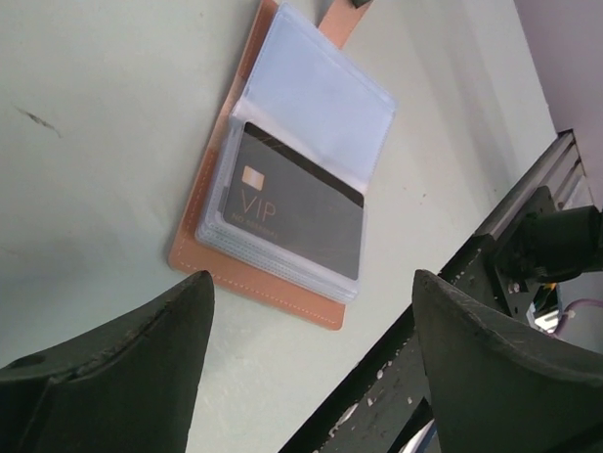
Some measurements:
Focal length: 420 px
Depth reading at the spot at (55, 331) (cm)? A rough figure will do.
14 centimeters

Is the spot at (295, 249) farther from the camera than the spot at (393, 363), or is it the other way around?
The spot at (393, 363)

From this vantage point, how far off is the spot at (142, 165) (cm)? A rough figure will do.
17 centimeters

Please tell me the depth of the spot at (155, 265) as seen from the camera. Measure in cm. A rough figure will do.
17 centimeters

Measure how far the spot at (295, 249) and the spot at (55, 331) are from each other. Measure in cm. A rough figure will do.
10 centimeters

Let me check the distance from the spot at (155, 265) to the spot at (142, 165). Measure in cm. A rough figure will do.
4 centimeters

